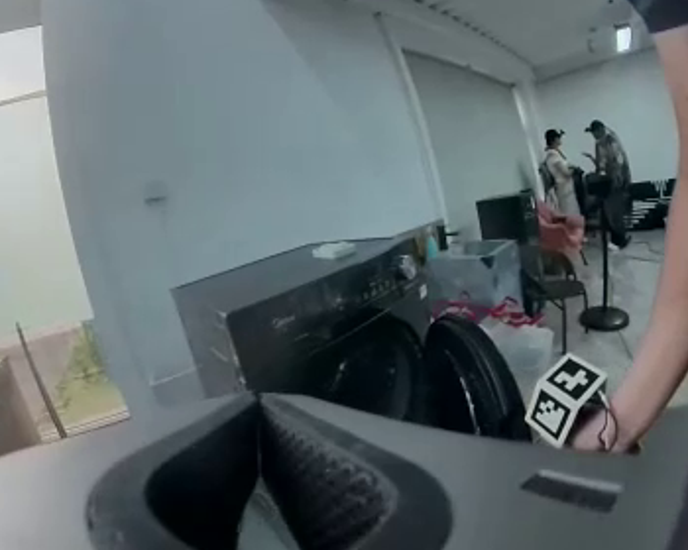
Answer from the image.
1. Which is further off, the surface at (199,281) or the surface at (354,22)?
the surface at (354,22)
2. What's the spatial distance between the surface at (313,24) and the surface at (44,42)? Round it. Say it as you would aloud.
one hundred sixty-two centimetres
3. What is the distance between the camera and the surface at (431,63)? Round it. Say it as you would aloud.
two hundred seventy-eight centimetres
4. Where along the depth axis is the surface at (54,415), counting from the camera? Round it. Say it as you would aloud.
eighty-three centimetres
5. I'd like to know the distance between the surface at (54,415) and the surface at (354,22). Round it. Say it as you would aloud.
three hundred nine centimetres
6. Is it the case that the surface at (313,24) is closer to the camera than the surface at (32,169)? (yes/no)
no
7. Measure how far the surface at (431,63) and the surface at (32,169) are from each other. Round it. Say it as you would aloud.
three hundred fifty-nine centimetres
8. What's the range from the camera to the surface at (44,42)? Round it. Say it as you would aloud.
sixty-two centimetres
